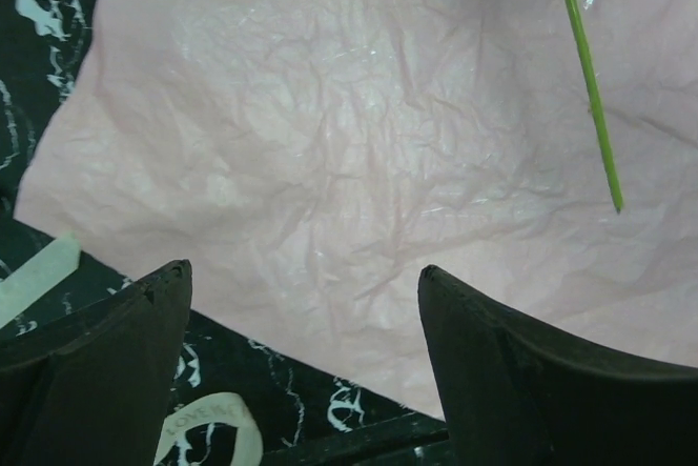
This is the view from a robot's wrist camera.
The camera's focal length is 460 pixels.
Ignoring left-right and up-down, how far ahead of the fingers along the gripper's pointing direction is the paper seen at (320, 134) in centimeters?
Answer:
16.1 cm.
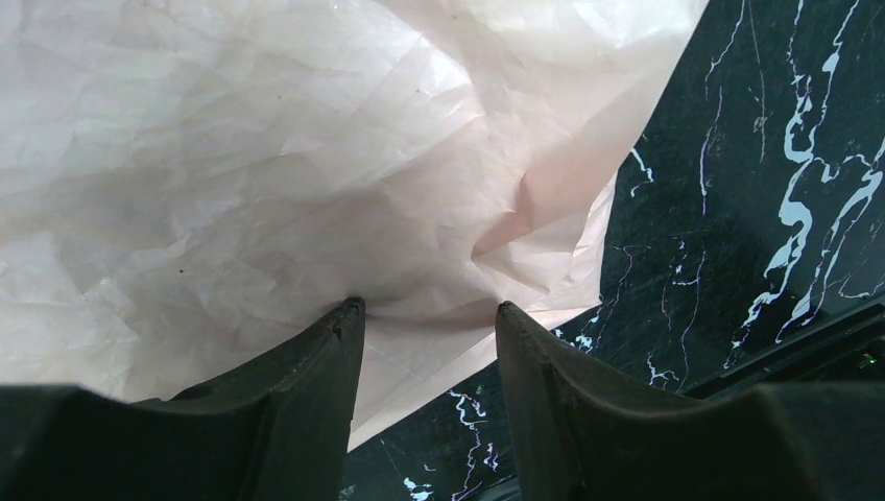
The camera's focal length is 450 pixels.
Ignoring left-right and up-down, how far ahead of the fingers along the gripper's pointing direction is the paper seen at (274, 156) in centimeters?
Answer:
1.2 cm.
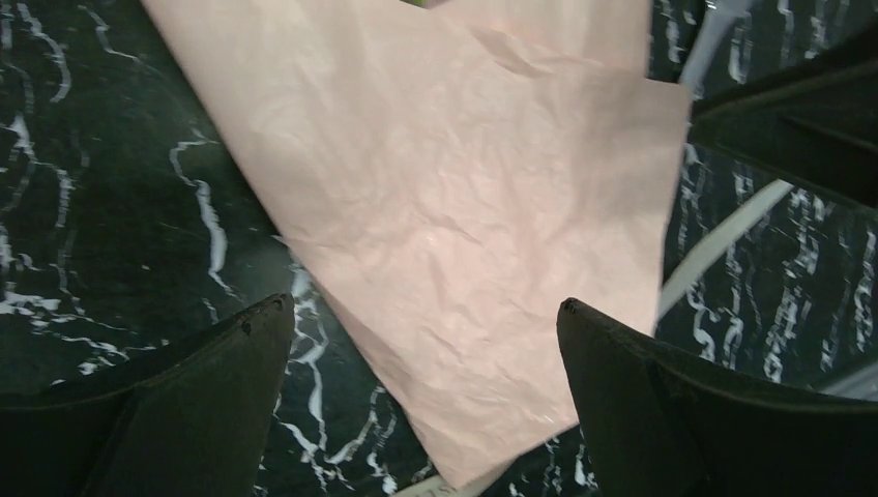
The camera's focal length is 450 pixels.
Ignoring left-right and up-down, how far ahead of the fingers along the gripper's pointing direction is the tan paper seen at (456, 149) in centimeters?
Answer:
12.0 cm.
